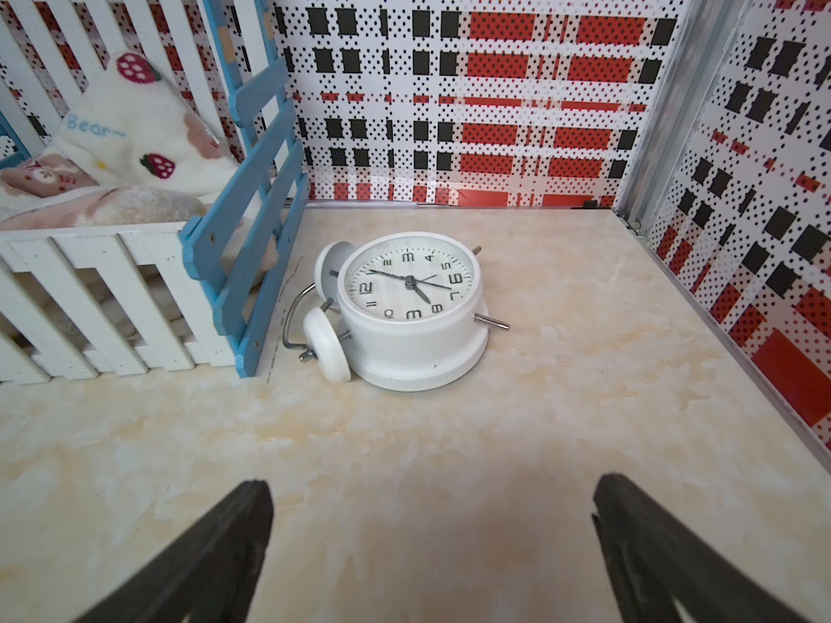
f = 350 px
Is the gripper's aim off the white alarm clock at <412, 308> by no more than 3 centimetres? Return a boolean.
Answer: True
